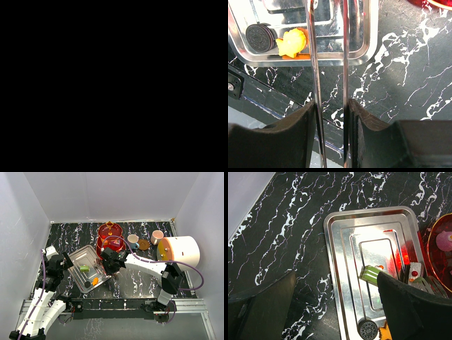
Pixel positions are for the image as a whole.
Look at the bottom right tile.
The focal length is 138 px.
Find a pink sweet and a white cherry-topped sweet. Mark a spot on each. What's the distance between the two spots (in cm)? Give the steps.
Pink sweet: at (445, 240), depth ≈ 35.9 cm
White cherry-topped sweet: at (414, 271), depth ≈ 32.3 cm
Gap in the image plane ≈ 13.1 cm
Depth gap = 35.9 - 32.3 = 3.6 cm
Straight-line distance = sqrt(gap in the image plane^2 + depth gap^2) = sqrt(13.1^2 + 3.6^2) = 13.6 cm
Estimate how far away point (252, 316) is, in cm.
7.5
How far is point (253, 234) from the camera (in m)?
0.334
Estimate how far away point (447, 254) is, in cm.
38.0
